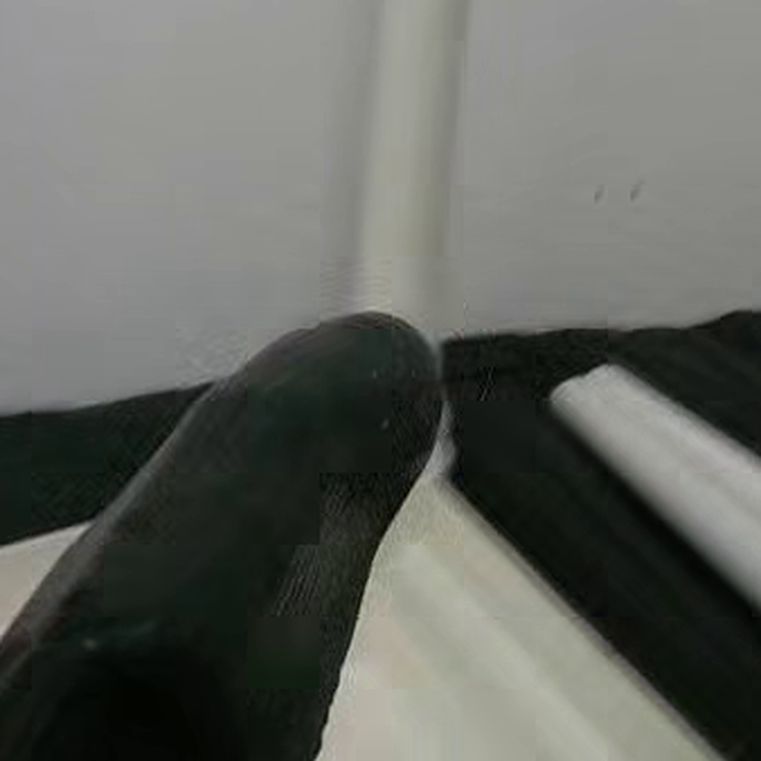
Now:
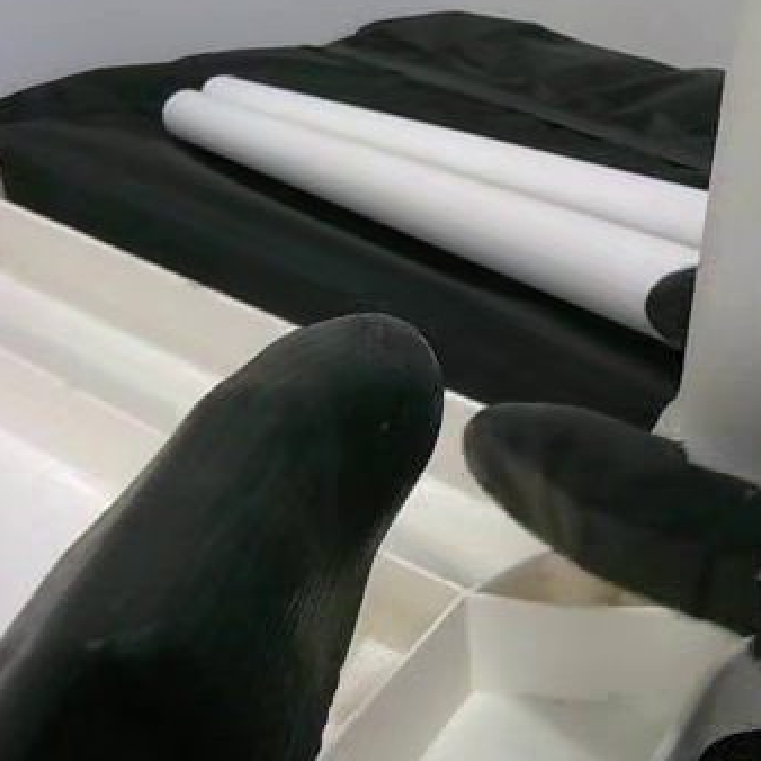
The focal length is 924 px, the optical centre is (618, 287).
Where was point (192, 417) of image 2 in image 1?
on the gripper
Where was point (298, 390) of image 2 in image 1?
on the gripper
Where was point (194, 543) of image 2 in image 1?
on the gripper
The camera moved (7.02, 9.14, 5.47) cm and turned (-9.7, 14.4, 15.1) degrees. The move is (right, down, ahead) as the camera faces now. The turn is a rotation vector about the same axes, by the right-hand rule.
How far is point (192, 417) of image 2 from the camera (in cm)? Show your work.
In image 1: it moves with the camera, so can't triangulate
Depth by eye ≈ 7.2 cm
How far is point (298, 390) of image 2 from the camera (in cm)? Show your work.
In image 1: it moves with the camera, so can't triangulate
Depth by eye ≈ 7.4 cm
